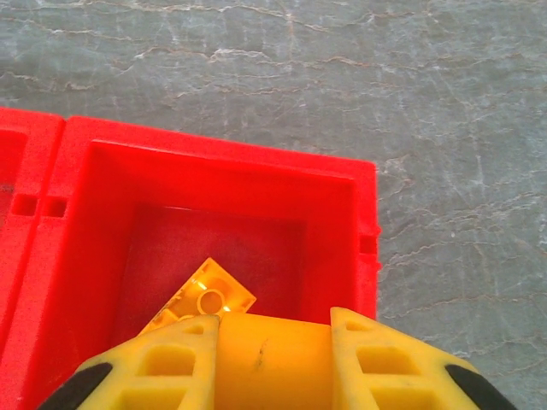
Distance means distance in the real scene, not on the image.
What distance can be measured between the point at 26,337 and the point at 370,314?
4.40 inches

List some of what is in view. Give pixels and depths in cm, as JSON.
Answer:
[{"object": "orange-yellow lego", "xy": [273, 363], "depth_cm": 7.1}]

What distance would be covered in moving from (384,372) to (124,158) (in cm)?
11.5

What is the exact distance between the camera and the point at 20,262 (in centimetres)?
10.5

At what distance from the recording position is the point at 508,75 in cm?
27.3

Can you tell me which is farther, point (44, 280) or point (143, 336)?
point (44, 280)

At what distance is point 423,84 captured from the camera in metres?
0.254

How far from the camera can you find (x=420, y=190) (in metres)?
0.229

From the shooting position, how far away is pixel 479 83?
26.5 cm

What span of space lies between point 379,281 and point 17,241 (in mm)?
182

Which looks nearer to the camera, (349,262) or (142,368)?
(142,368)

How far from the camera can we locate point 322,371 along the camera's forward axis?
0.071 m

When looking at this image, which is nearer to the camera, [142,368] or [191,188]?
[142,368]

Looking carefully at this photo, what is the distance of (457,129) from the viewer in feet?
0.816

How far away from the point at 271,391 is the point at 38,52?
0.242 m

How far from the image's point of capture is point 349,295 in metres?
0.125

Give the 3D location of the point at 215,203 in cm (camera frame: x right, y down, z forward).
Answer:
(-3.3, 0.1, 18.0)

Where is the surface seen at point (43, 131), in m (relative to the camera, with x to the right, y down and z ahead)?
(-0.083, -0.025, 0.117)
